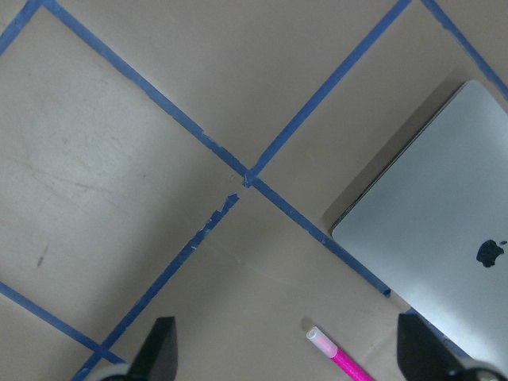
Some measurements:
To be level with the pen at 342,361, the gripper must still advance 23cm.
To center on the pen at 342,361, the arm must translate right.
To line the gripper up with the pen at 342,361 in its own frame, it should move 8cm to the right and 16cm down.
